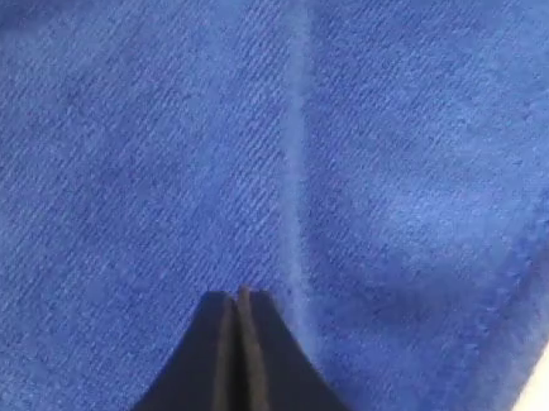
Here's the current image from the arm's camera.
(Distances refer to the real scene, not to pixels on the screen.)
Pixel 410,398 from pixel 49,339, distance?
0.081 m

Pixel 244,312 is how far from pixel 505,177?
0.075 m

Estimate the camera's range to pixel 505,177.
0.147 m

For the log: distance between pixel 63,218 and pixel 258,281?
0.045 m

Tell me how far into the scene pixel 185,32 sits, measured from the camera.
0.139 m

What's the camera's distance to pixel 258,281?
0.139 m

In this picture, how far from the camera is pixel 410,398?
0.144 m

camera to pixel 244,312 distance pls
0.106 m

